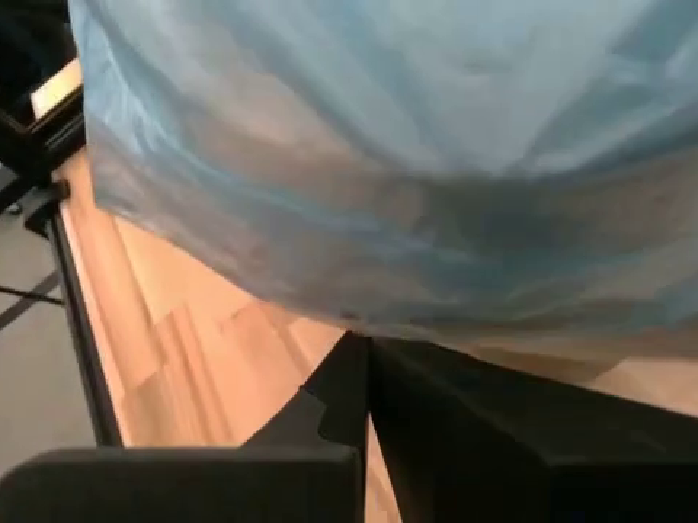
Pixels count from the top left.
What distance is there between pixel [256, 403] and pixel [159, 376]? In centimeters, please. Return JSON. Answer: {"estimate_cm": 8.6}
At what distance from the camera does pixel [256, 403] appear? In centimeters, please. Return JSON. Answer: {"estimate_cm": 29.7}
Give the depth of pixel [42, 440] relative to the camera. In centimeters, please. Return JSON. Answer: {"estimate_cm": 126.4}
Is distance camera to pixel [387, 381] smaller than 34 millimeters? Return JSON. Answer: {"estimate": false}
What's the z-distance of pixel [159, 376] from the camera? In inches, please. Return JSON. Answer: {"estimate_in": 13.0}
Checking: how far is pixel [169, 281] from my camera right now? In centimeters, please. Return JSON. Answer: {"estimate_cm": 37.0}
